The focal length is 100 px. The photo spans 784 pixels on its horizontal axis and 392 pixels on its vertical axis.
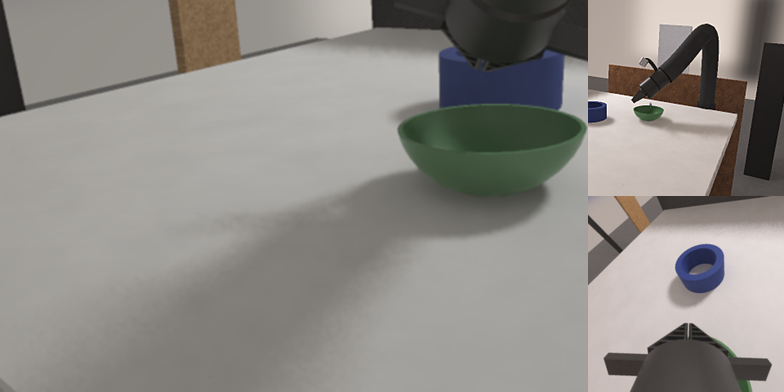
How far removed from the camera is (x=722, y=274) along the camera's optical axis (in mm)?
211

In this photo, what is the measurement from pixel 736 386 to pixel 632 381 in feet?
0.693

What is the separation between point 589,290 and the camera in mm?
397

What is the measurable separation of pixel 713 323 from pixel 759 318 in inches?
3.01

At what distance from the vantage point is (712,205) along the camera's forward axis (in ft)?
1.369

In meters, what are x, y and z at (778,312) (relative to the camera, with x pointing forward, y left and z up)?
(0.162, -0.151, -0.030)

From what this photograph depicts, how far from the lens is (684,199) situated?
0.471 meters

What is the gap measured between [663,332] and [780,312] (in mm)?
212

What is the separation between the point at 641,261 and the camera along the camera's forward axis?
37.9 centimetres

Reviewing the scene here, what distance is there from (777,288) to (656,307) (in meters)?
0.250

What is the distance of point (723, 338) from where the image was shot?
0.170 metres

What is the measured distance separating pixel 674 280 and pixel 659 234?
28.6cm

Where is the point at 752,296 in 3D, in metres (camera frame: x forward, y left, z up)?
(0.187, -0.126, -0.005)

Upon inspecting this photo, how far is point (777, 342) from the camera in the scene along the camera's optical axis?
144 mm

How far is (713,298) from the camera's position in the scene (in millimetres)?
212

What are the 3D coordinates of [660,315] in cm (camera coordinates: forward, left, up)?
(23.4, 5.7, -5.0)

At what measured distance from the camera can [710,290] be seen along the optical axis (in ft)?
0.726

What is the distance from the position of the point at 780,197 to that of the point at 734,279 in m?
0.330
